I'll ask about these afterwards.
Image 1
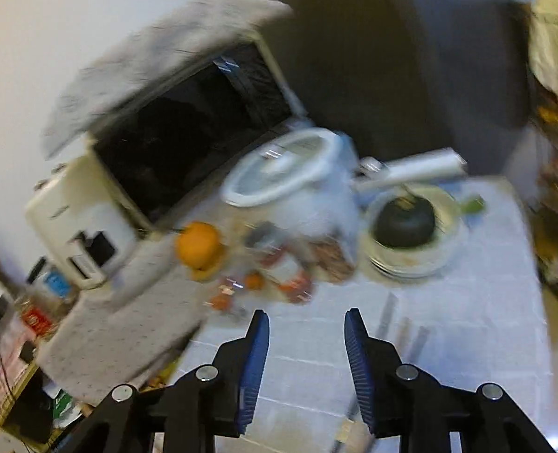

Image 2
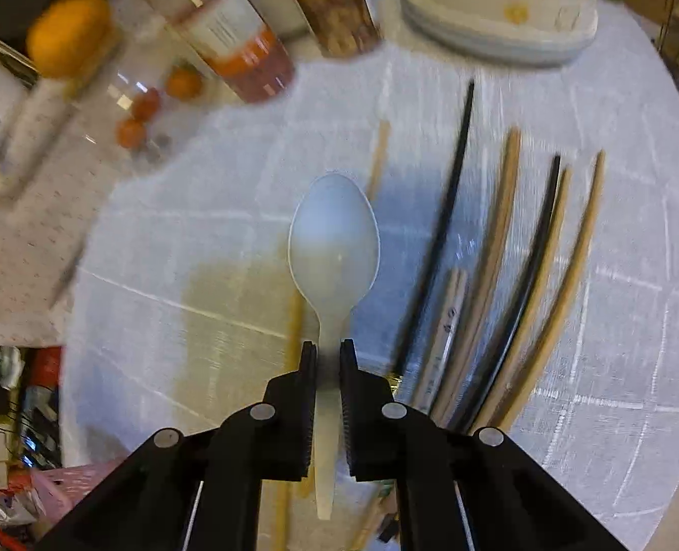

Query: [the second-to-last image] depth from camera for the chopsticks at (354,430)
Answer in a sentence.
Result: The distance from the camera to the chopsticks at (354,430) comes out to 28.0cm.
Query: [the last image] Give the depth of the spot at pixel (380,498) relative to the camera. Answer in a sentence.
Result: Measured from the camera, the spot at pixel (380,498) is 14.5cm away.
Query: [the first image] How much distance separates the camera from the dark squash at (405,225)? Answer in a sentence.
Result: The distance from the camera to the dark squash at (405,225) comes out to 36.8cm.
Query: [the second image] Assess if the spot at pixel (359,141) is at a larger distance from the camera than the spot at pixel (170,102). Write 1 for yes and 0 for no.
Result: 0
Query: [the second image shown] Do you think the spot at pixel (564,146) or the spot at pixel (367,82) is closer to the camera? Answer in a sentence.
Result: Checking the spot at pixel (564,146) against the spot at pixel (367,82), the one with less depth is the spot at pixel (564,146).
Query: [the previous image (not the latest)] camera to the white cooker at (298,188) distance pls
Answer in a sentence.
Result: By my estimate, the white cooker at (298,188) is 43.6cm from the camera.
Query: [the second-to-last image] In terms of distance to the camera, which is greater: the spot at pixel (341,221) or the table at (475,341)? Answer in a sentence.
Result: Of the spot at pixel (341,221) and the table at (475,341), the one farther from the camera is the spot at pixel (341,221).
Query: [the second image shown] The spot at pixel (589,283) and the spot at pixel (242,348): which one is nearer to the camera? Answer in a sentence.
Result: Of the spot at pixel (589,283) and the spot at pixel (242,348), the camera is closer to the spot at pixel (589,283).
